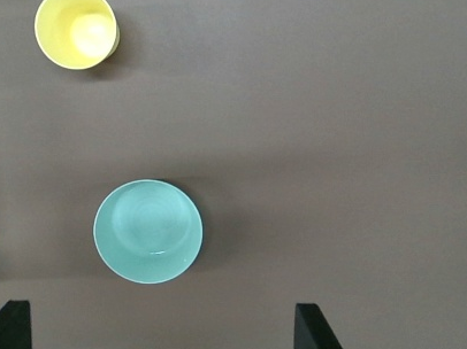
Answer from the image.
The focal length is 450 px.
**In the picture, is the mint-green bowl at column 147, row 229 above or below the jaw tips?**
above

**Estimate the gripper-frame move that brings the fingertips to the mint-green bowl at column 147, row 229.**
left 45mm, down 76mm, forward 370mm

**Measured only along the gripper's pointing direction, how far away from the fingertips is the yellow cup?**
approximately 344mm

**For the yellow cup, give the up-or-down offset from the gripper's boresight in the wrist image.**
up 159mm

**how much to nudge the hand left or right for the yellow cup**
left 120mm

